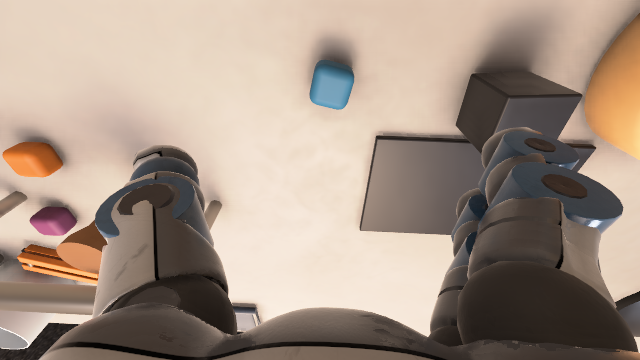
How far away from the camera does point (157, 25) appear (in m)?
0.207

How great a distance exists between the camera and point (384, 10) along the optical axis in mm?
195

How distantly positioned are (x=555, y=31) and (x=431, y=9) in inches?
4.00

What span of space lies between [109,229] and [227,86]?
0.198 m

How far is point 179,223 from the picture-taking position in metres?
0.070

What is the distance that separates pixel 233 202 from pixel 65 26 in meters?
0.219

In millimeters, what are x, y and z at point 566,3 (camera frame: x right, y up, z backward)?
(184, 132, -188)

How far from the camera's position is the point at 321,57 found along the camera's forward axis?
217 mm

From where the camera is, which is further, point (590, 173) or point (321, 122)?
point (590, 173)

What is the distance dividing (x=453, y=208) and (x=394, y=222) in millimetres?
72

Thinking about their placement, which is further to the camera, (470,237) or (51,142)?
(51,142)

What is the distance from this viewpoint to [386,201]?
0.304 m

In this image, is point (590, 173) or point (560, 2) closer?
point (560, 2)

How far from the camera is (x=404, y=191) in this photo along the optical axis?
29.4cm

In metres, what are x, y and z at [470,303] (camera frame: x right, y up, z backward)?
(0.029, -0.024, -0.048)

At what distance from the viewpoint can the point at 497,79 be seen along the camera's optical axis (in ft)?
0.664

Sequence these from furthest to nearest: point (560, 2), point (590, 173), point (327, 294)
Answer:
point (327, 294), point (590, 173), point (560, 2)

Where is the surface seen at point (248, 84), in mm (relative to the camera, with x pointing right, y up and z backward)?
(-66, 89, -234)

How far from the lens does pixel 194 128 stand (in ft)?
0.864

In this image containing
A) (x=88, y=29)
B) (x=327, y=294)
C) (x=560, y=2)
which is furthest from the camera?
(x=327, y=294)

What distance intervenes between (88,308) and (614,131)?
47.0cm

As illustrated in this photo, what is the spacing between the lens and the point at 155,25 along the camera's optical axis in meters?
0.207

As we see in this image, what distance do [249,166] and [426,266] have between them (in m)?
0.308
